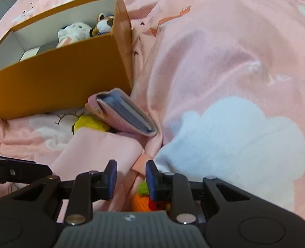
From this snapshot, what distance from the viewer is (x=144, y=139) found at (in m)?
0.221

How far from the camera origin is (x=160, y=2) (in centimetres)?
36.1

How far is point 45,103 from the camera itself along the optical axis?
0.912 ft

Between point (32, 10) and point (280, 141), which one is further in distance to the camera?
point (32, 10)

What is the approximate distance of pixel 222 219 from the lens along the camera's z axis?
0.057 m

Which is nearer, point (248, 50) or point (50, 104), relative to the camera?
point (248, 50)

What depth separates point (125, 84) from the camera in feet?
0.867

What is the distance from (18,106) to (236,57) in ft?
1.110

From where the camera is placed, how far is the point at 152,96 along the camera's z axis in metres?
0.223

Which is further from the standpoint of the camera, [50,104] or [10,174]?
[50,104]

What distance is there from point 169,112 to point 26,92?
0.227m

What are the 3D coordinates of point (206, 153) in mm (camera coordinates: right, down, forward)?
(39, 21, 132)

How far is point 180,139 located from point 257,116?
64mm

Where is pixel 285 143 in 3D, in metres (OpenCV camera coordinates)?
(0.091, 0.014, 0.104)

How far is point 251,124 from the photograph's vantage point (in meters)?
0.120

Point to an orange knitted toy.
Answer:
(143,197)

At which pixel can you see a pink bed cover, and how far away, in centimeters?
(222, 56), 16.3 centimeters

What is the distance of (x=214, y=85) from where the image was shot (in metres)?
0.160

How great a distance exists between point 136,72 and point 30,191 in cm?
26.5
